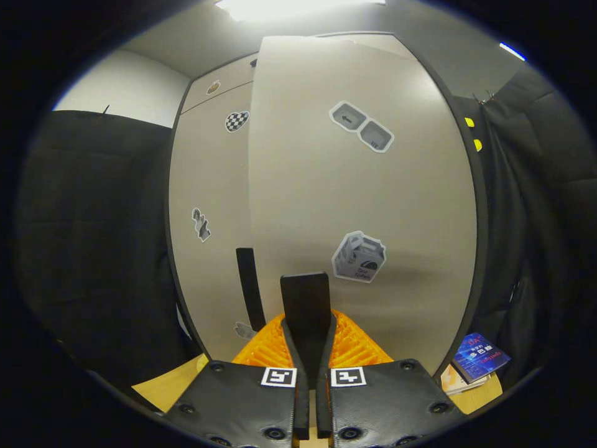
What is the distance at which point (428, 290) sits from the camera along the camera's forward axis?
17.6cm

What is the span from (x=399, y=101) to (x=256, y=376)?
293 millimetres

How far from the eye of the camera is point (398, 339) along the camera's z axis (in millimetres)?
186

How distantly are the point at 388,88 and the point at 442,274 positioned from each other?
0.25 m

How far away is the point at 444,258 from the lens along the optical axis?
6.66 inches

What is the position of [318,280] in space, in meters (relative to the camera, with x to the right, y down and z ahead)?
(0.014, 0.047, 0.141)

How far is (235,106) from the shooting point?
0.911 ft

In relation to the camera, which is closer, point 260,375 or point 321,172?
point 260,375

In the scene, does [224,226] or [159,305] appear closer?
[224,226]

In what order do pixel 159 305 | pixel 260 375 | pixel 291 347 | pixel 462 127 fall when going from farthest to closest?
pixel 159 305
pixel 462 127
pixel 291 347
pixel 260 375

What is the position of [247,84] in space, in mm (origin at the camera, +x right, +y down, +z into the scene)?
(-97, -282, 272)

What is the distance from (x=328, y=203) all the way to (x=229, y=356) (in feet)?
1.29

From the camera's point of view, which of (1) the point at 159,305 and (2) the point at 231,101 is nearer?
(2) the point at 231,101

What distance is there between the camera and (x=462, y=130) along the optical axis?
150 mm

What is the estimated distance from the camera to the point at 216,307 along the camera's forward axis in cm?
30.1

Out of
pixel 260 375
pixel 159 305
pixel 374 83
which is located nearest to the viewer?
pixel 260 375

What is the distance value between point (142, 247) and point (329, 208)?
1.08m

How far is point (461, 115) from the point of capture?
14.7 centimetres

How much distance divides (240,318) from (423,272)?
0.27 metres

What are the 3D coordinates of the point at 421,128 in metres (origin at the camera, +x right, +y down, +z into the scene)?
(0.132, -0.121, 0.168)

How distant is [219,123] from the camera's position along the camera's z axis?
28.9 centimetres

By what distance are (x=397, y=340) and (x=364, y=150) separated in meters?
0.26

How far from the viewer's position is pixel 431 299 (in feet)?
0.57
